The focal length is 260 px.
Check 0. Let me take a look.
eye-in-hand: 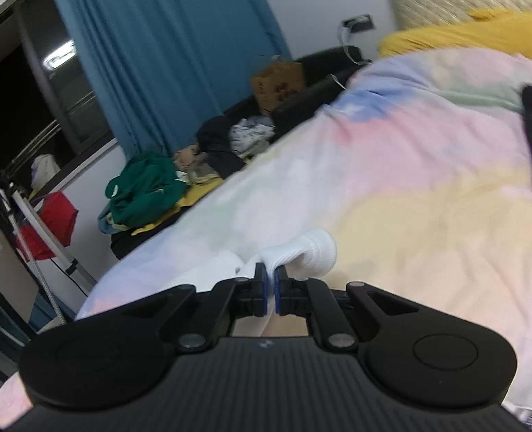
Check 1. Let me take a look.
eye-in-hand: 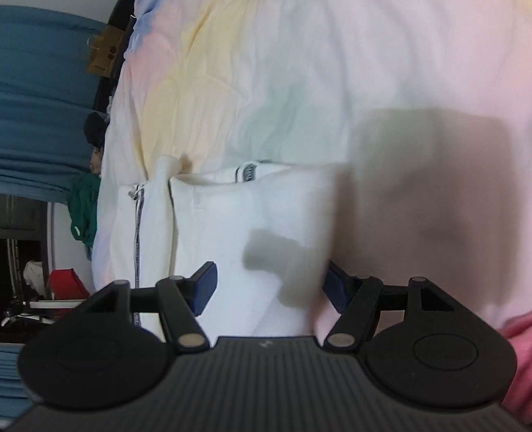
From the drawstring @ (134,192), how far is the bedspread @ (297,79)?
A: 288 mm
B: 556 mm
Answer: A
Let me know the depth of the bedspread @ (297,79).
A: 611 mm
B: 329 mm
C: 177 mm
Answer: C
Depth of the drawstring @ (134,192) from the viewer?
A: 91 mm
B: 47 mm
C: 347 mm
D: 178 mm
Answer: C
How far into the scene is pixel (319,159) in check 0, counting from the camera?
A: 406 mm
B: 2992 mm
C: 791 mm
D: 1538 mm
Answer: A
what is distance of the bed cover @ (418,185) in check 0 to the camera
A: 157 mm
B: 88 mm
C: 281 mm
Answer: C
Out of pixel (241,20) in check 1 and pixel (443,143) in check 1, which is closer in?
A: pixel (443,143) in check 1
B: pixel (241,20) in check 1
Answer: A
